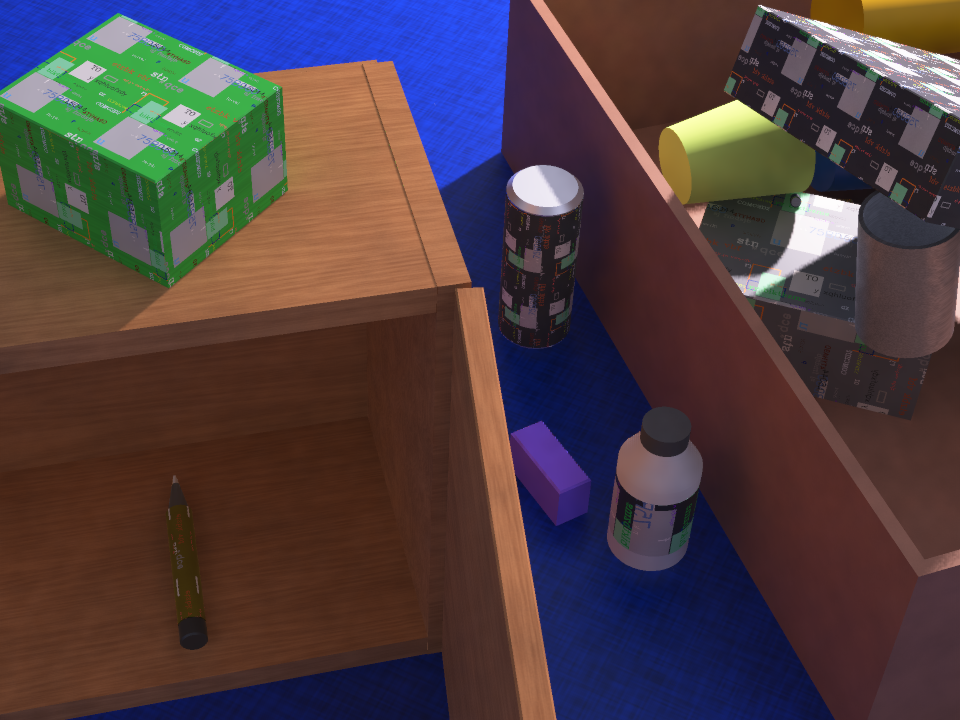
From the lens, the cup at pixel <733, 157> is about 118.7 cm away.
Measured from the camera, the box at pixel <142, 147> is 78.9 cm away.
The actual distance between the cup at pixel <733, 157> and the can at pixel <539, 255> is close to 15.5 cm.
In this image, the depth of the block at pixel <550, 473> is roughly 110.5 cm.
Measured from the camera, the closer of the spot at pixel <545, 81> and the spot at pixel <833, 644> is the spot at pixel <833, 644>.
